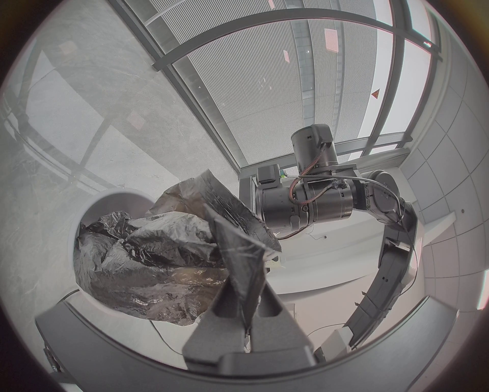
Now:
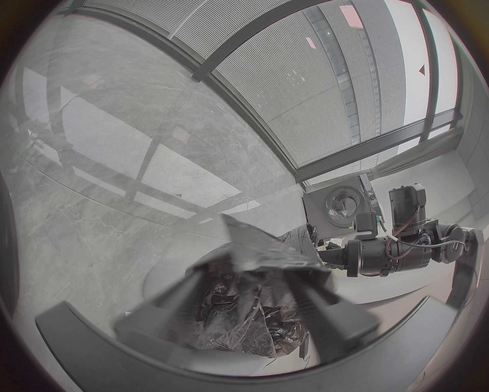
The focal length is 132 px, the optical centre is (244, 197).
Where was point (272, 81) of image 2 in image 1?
[225, 82]
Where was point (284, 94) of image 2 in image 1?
[234, 96]
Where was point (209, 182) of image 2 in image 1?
[142, 161]
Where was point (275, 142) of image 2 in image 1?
[220, 139]
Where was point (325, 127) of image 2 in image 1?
[269, 132]
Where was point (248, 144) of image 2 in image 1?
[190, 136]
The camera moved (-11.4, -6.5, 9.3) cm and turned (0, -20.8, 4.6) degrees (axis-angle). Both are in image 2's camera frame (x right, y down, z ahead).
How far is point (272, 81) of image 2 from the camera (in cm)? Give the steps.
Same point in image 1: (225, 82)
Lens distortion: too large to triangulate
Depth by eye ≈ 74.9 cm
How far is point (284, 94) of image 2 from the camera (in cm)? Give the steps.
Same point in image 1: (234, 96)
Lens distortion: too large to triangulate
Depth by eye ≈ 82.9 cm
